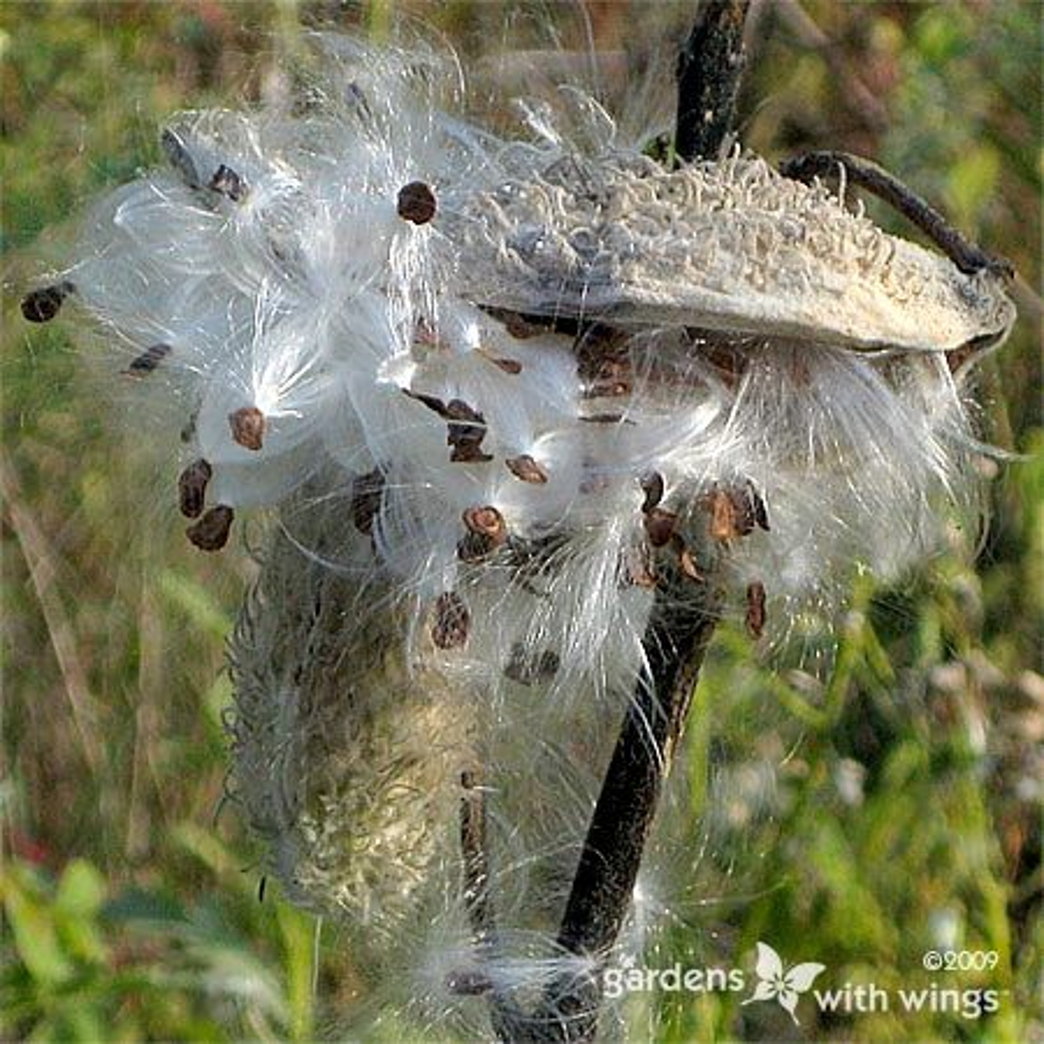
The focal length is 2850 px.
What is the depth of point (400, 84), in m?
0.428
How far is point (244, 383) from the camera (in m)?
0.383
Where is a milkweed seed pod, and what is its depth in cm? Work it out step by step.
Pixel: (342, 729)
Edge pixels: (300, 497), (379, 947)
Size in pixels = sqrt((379 - 300)**2 + (947 - 497)**2) = 457 px
Real size ~ 6.5 cm
Depth = focal length * real size / size in pixels = 2850 * 6.5 / 457 = 40.5 cm
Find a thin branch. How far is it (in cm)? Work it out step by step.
Pixel: (901, 205)
Edge pixels: (799, 156), (1012, 274)
Size in pixels = sqrt((1012 - 799)**2 + (274 - 156)**2) = 244 px
Real size ~ 3.4 cm
Depth = focal length * real size / size in pixels = 2850 * 3.4 / 244 = 39.7 cm
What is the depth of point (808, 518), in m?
0.407
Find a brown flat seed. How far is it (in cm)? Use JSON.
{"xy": [367, 499], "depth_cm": 38.9}
